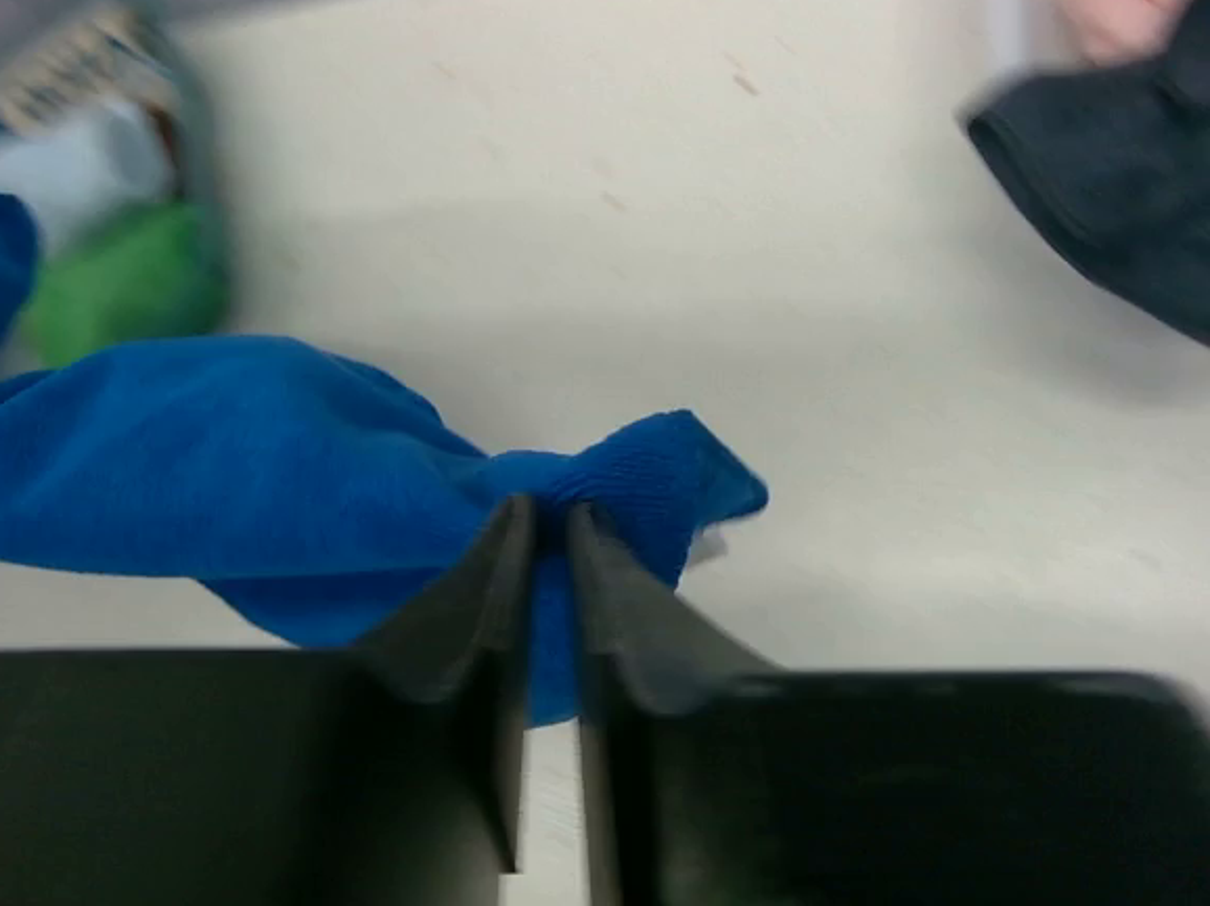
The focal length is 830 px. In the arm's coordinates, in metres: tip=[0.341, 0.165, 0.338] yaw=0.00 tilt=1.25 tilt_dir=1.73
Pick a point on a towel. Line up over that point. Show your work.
Towel: at (1095, 151)
Spot straight below the gripper: (822, 634)
Error right in the image ≈ 0.136 m
Error up in the image ≈ 0.162 m
Image right, in the arm's axes = (cos(yaw), sin(yaw)) = (cos(0.00), sin(0.00)) = (1.000, 0.000)
Image up, in the arm's axes = (-sin(yaw), cos(yaw)) = (0.000, 1.000)
Move = error right × image right + error up × image up = 0.136 × (1.000, 0.000) + 0.162 × (0.000, 1.000) = (0.136, 0.162) m
Goal = tip + move = (0.341, 0.165) + (0.136, 0.162) = (0.477, 0.327) m
Distance to move = √(0.136² + 0.162²) = 0.212 m
Already lined up (within 0.02 m)? 0.212 ≥ 0.02, so no
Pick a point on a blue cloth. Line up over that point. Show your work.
Blue cloth: at (262, 467)
Spot straight below the gripper: (822, 634)
Error right in the image ≈ -0.078 m
Error up in the image ≈ 0.020 m
Image right, in the arm's axes = (cos(yaw), sin(yaw)) = (cos(0.00), sin(0.00)) = (1.000, 0.000)
Image up, in the arm's axes = (-sin(yaw), cos(yaw)) = (0.000, 1.000)
Move = error right × image right + error up × image up = -0.078 × (1.000, 0.000) + 0.020 × (0.000, 1.000) = (-0.078, 0.020) m
Goal = tip + move = (0.341, 0.165) + (-0.078, 0.020) = (0.263, 0.185) m
Distance to move = √((-0.078)² + 0.020²) = 0.081 m
Already lined up (within 0.02 m)? 0.081 ≥ 0.02, so no
